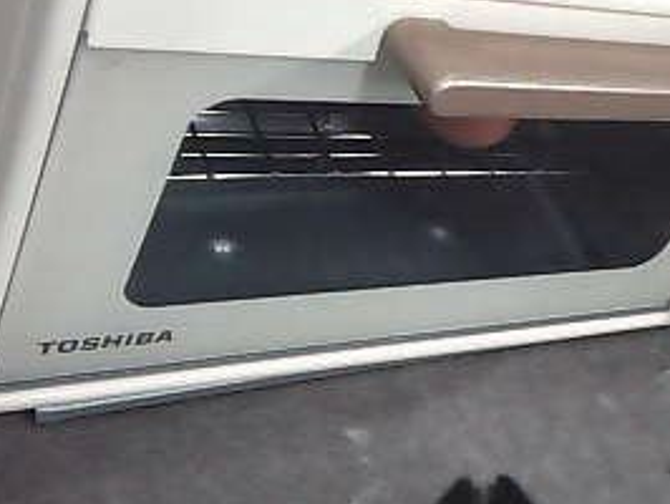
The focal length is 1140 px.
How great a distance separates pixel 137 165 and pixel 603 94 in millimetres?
123

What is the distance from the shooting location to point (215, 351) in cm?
39.2

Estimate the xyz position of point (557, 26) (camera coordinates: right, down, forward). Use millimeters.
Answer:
(62, -63, 312)

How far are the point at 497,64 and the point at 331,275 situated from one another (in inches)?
4.61

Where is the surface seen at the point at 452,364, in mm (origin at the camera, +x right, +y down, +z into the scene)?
(50, 48, 486)

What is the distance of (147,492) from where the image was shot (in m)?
0.397

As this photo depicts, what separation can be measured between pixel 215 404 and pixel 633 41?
20.3 centimetres

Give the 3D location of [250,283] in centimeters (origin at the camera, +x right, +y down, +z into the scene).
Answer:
(-2.6, 1.0, 36.7)

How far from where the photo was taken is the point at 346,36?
0.288 meters

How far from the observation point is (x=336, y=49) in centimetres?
29.1

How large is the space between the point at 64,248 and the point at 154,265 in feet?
0.096

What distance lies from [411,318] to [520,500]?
0.316m

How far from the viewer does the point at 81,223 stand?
31.3 centimetres

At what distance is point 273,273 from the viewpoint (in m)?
0.367

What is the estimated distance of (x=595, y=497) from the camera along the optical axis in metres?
0.464

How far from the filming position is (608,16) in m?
0.317

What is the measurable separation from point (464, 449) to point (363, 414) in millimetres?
44

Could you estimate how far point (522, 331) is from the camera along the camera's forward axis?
46.7cm
